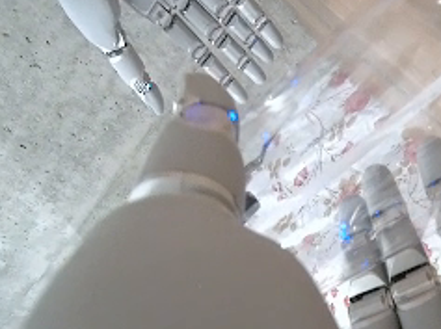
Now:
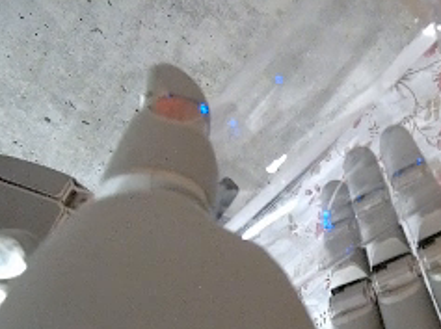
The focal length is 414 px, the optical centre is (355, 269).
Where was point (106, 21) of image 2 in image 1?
[45, 58]
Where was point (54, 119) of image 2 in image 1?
out of view
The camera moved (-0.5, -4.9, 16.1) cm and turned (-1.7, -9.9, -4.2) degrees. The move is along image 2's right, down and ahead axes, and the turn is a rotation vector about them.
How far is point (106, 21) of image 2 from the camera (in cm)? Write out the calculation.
In image 1: (45, 58)
Lens distortion: small, but non-square pixels can throw off triangulation
Depth: about 63.2 cm
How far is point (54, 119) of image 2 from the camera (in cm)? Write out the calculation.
In image 1: out of view, so can't triangulate
Depth: about 69.5 cm
